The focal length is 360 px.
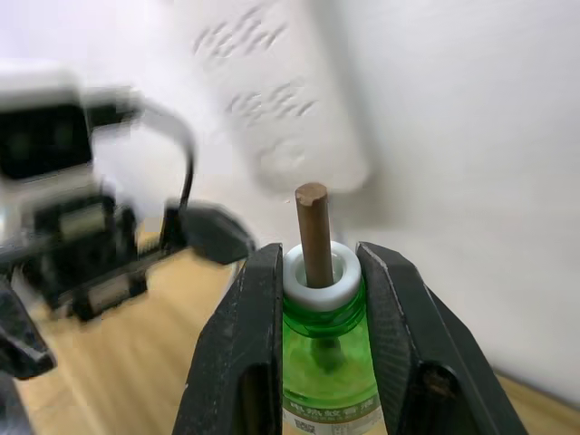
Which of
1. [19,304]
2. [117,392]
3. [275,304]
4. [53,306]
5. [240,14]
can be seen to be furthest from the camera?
[117,392]

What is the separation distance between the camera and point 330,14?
182 millimetres

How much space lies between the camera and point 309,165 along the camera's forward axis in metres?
0.245

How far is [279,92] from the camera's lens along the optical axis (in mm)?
221

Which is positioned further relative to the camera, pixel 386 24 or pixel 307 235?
pixel 386 24

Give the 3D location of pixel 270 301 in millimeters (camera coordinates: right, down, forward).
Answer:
(-4, 16, 71)

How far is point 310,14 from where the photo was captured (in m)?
0.184

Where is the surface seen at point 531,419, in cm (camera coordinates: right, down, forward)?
(17.3, 14.3, 25.2)

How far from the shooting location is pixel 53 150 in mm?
156

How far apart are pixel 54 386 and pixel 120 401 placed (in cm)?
12.9

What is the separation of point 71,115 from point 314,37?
0.419 feet

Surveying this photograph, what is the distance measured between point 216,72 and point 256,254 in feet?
0.608

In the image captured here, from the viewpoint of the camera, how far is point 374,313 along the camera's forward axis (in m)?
0.081

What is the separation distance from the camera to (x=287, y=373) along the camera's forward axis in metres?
0.093

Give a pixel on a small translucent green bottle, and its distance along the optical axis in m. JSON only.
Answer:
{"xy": [327, 362], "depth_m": 0.090}

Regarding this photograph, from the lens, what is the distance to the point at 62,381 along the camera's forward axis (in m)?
0.446

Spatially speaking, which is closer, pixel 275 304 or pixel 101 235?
pixel 275 304

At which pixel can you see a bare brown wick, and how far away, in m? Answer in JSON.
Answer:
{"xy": [314, 230], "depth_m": 0.079}

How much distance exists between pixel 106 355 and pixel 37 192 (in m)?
0.371
